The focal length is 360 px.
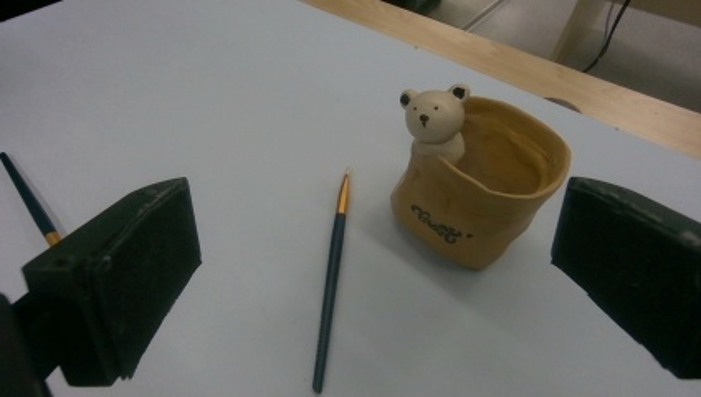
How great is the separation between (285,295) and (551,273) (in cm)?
16.6

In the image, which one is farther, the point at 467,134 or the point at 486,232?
the point at 467,134

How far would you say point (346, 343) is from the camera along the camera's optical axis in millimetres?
200

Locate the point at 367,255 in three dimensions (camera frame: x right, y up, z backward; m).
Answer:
(0.012, -0.037, -0.233)

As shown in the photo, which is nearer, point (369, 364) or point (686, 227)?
point (686, 227)

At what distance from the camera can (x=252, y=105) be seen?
12.76 inches

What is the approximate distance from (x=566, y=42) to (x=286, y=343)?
1.62m

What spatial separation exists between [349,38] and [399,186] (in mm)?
238

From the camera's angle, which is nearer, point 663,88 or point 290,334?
point 290,334

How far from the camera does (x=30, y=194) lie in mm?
258

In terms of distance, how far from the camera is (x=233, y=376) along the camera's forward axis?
19.0cm

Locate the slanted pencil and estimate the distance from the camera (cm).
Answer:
(331, 280), 21.8 cm

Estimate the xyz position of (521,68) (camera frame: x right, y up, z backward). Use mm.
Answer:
(187, 141, -389)

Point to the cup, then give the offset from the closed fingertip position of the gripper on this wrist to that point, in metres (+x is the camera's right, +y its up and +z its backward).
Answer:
(483,194), offset (0.055, 0.008, -0.058)

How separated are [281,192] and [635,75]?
189.4cm

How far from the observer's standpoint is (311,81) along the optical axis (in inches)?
13.54

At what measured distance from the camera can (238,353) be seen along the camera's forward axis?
0.647 feet

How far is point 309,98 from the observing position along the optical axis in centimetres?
32.9

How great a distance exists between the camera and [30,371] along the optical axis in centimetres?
4.6
